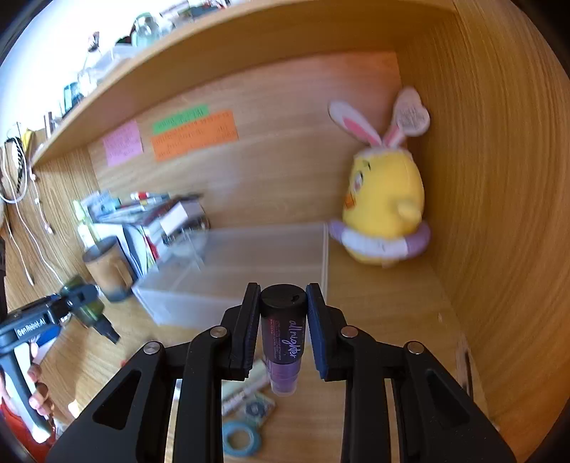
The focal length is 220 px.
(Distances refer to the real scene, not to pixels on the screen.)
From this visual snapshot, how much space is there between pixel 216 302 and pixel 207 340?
0.533 feet

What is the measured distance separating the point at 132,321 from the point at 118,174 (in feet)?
1.288

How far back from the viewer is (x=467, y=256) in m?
0.189

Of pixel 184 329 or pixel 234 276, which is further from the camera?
pixel 234 276

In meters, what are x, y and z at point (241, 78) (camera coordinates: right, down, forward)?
(-0.073, -0.288, 0.321)

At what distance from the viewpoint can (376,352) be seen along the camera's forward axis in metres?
0.060

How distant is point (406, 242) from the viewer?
24.4cm

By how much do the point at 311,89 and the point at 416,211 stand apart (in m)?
0.274

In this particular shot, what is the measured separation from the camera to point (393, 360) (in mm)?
60

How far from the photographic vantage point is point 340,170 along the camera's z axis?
0.391 m

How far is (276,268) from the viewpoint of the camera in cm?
37.3

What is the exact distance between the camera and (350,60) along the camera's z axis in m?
0.277

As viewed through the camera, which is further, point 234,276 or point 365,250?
point 234,276

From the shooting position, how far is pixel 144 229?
15.42 inches

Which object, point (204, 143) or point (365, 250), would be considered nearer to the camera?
point (365, 250)

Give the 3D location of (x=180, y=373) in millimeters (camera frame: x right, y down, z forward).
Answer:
(-35, 47, 59)

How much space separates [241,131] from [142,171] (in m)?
0.276

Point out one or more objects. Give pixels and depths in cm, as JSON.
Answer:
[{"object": "purple bottle", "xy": [283, 338], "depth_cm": 10.4}, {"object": "yellow plush chick", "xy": [385, 199], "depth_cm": 25.4}]
